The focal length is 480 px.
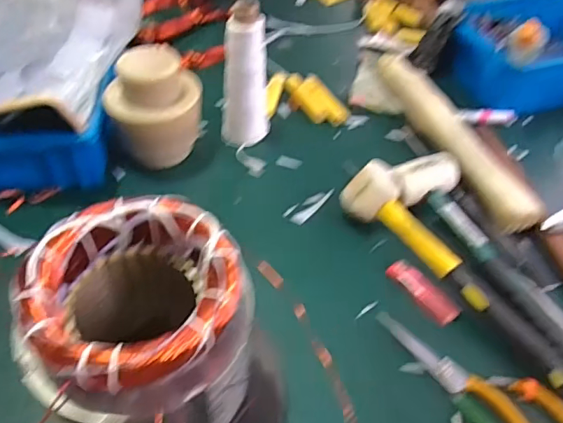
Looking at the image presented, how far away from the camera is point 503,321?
455 millimetres

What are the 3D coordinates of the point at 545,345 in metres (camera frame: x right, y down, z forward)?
(0.229, 0.117, 0.430)

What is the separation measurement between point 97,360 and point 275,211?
340 millimetres

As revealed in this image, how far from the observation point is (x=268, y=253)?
1.707ft

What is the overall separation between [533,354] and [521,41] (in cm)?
38.1

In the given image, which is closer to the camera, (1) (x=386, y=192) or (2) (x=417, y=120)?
(1) (x=386, y=192)

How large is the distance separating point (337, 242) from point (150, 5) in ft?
2.08

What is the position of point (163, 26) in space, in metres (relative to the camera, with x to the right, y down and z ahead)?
(-0.215, -0.335, 0.864)

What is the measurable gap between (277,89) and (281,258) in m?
0.31

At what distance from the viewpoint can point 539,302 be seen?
0.47 meters

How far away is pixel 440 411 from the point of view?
1.357 ft

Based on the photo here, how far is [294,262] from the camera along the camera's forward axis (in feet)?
1.70

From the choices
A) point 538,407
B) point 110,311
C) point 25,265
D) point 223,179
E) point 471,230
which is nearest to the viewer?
point 25,265

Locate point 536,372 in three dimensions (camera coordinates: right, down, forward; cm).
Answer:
(21.7, 13.8, 42.0)

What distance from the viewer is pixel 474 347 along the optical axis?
44.5 centimetres

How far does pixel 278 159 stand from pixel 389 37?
14.91 inches

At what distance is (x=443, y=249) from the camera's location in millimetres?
493

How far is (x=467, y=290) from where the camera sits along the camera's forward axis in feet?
1.53

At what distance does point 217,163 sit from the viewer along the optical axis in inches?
24.52

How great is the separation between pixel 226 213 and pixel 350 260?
0.498ft

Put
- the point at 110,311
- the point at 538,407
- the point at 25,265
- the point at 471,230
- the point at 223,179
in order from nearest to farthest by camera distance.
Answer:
the point at 25,265 → the point at 110,311 → the point at 538,407 → the point at 471,230 → the point at 223,179

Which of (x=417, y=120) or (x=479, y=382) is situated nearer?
(x=479, y=382)

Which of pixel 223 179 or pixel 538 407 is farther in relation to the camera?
pixel 223 179
